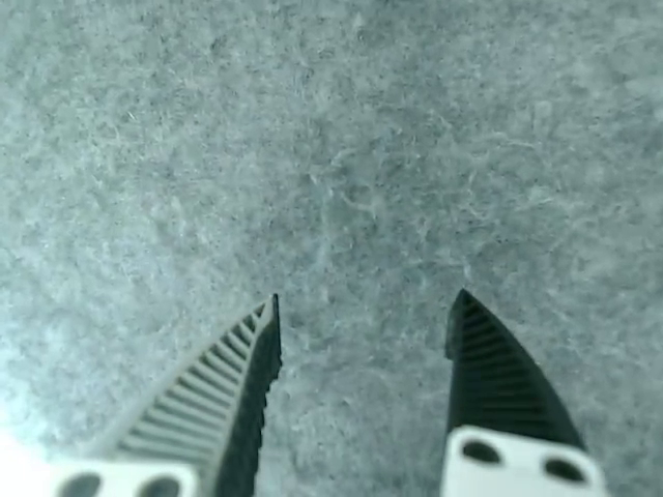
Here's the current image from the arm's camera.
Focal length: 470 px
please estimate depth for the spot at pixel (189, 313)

Around 17.1 centimeters.

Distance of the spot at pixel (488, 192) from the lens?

It's roughly 17.3 centimeters from the lens.

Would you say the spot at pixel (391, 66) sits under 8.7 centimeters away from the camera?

no

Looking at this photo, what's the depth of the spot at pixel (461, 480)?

Its depth is about 6.9 centimeters.

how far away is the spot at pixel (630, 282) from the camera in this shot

About 16.9 centimeters.

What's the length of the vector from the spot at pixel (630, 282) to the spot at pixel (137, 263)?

The distance is about 17.9 centimeters.

